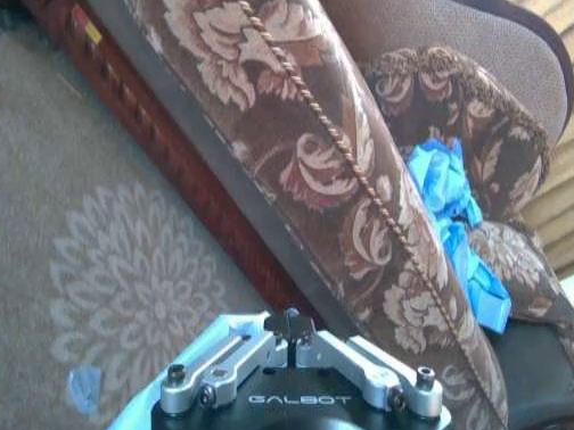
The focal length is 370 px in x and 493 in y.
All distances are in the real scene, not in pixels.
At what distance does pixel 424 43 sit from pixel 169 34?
1155 mm

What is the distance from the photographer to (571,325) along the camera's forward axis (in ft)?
4.165

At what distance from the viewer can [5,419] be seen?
468 millimetres

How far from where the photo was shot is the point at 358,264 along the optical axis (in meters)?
0.765

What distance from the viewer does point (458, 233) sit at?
1.118 m

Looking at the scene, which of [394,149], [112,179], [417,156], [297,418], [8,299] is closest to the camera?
[297,418]

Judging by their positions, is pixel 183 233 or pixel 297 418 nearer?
pixel 297 418

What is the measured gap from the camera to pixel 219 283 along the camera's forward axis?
91.8 centimetres

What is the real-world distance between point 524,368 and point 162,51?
1.237 metres

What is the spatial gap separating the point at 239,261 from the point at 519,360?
93.6 centimetres

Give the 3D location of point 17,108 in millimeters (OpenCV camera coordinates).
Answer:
(-480, -142, 628)

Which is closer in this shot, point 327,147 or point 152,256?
point 327,147

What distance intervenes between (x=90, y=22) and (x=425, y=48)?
1.067 m

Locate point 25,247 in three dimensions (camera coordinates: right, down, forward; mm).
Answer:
(-413, 38, 562)

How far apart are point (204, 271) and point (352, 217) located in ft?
1.247

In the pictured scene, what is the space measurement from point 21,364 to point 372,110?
0.720m

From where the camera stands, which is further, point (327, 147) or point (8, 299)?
point (327, 147)

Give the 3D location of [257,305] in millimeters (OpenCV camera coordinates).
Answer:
(-80, 186, 1022)

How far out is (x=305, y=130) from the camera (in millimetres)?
642

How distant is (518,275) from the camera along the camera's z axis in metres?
1.238

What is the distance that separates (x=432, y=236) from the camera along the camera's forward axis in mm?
866

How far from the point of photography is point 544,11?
205.3 cm

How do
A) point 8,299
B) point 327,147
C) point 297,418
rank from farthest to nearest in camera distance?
point 327,147 → point 8,299 → point 297,418
